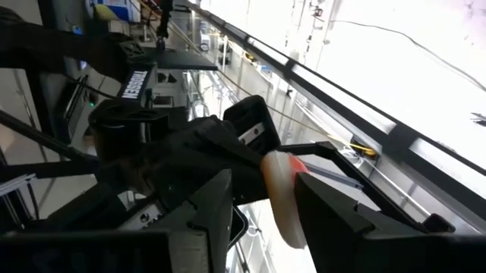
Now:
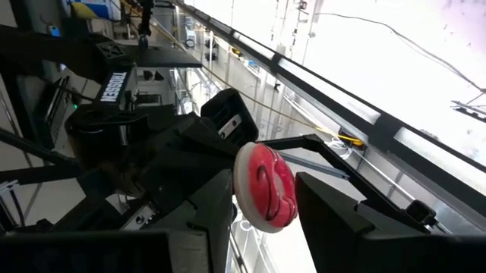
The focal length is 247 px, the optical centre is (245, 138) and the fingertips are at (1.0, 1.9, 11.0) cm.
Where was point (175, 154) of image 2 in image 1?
[191, 154]
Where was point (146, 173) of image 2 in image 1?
[159, 170]
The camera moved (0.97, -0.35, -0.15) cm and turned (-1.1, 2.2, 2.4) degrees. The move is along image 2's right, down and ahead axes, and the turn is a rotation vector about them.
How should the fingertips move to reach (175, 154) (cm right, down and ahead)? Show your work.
Same point in image 1: (191, 154)
Lens distortion: small
Corrected for the turn = (191, 154) rotated by (1.1, -2.2, -2.4) degrees = (182, 152)
Shift in x = 182 - 175 = 7 px, too small to triangulate
Estimated depth ≈ 17.4 cm
Right of the camera = (x - centre x) · depth / focal length = (175 - 245) · 17.4 / 247 = -4.9 cm
Down from the camera = (y - centre y) · depth / focal length = (154 - 138) · 17.4 / 247 = 1.1 cm
Offset = (right, down, depth) - fingertips = (-4.9, 1.1, 17.4) - (1.0, 1.9, 11.0) = (-5.9, -0.8, 6.4) cm
Between the fingers? no
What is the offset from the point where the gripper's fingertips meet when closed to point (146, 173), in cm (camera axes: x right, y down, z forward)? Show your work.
Same point in image 1: (159, 170)
Lens distortion: small
Corrected for the turn = (159, 170) rotated by (1.1, -2.2, -2.4) degrees = (150, 169)
Shift in x = 150 - 146 = 4 px, too small to triangulate
Estimated depth ≈ 16.4 cm
Right of the camera = (x - centre x) · depth / focal length = (146 - 245) · 16.4 / 247 = -6.6 cm
Down from the camera = (y - centre y) · depth / focal length = (173 - 138) · 16.4 / 247 = 2.3 cm
Offset = (right, down, depth) - fingertips = (-6.6, 2.3, 16.4) - (1.0, 1.9, 11.0) = (-7.6, 0.4, 5.4) cm
Between the fingers? no
